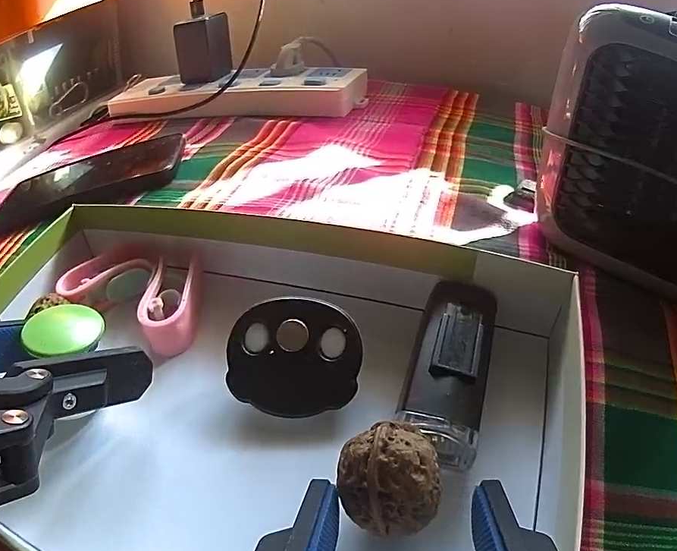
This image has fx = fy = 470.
Subtracting the depth of the small fan heater at (x=670, y=149) from that of the spot at (x=524, y=3) gives 9.1 inches.
Of the box floor at (x=177, y=498) and the spot at (x=467, y=1), nearest the camera position is the box floor at (x=177, y=498).
Going straight from the spot at (x=244, y=404) to the spot at (x=370, y=206) covers 5.4 inches.
Relative to the camera, the black disc at (x=295, y=365) sits at a depth of 5.9 inches.
The spot at (x=437, y=278) appears at a camera distance of 6.9 inches.
